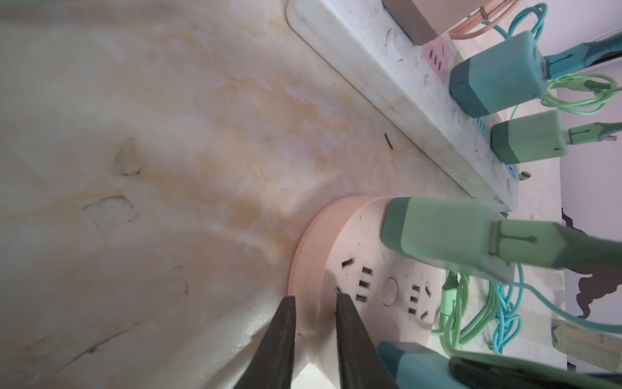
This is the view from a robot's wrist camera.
Query: I need to know if the mint plug @ (528, 137) is closer than 11 centimeters to the camera. True or false?
Result: False
Query: how far away is the mint plug @ (528, 137) from point (196, 189)
Result: Around 25.8 centimeters.
Query: Of the round pink socket disc @ (340, 242) and the teal plug @ (498, 74), which sits deeper in the scene?
Result: The teal plug, it's more distant.
Query: Is the peach plug @ (414, 17) or is point (78, 50) the farther one from the camera?
Result: The peach plug @ (414, 17) lies farther out.
Query: Q: distance between point (288, 29) and the teal plug @ (498, 74)?
Result: Roughly 13.9 centimeters in a straight line.
